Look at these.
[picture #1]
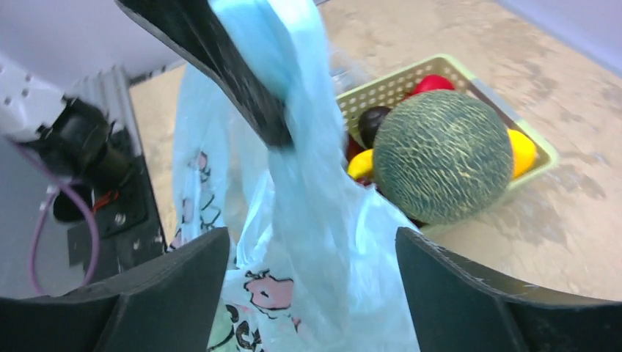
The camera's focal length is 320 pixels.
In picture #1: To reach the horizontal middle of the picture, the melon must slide left.
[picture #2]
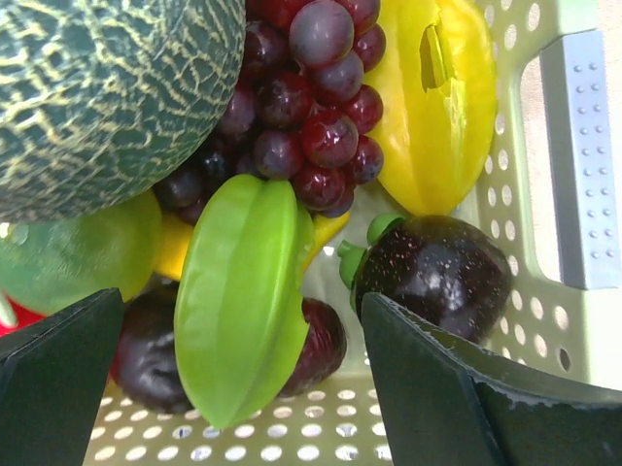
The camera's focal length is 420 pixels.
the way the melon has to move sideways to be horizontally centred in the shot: right.
